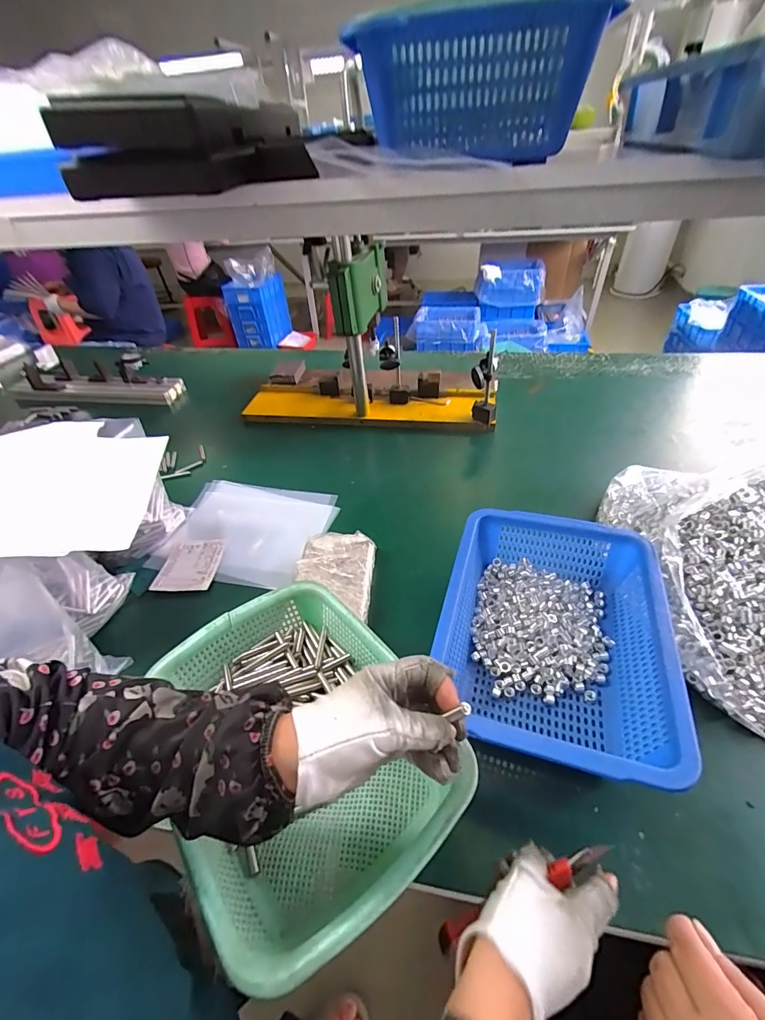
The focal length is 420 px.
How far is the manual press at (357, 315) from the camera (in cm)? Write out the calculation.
Edge pixels: (348, 236), (364, 418)
Actual size ≈ 39.1 cm
Apparent size = √((364 − 348)² + (418 − 236)²) = 183 px
Depth = focal length × actual size / apparent size = 420 × 39.1 / 183 = 89.7 cm
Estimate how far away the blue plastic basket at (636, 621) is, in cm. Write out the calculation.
Edge pixels: (565, 518), (565, 766)
Actual size ≈ 29.0 cm
Apparent size = 766 − 518 = 248 px
Depth = focal length × actual size / apparent size = 420 × 29.0 / 248 = 49.1 cm
